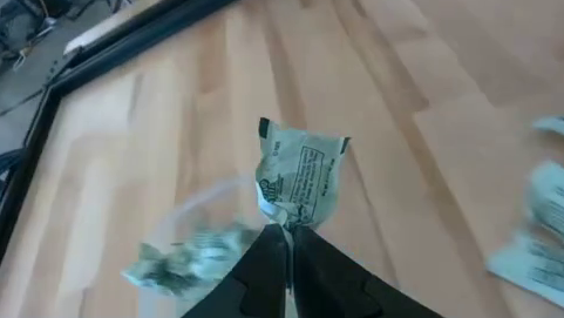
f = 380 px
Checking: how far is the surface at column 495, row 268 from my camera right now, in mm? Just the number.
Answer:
180
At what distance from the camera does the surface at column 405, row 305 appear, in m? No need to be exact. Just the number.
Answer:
0.06
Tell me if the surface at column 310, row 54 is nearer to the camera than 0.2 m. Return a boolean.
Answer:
False
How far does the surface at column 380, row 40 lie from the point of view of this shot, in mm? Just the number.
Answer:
311
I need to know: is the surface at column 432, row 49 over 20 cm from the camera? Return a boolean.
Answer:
True
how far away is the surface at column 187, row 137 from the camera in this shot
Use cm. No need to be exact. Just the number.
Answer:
34
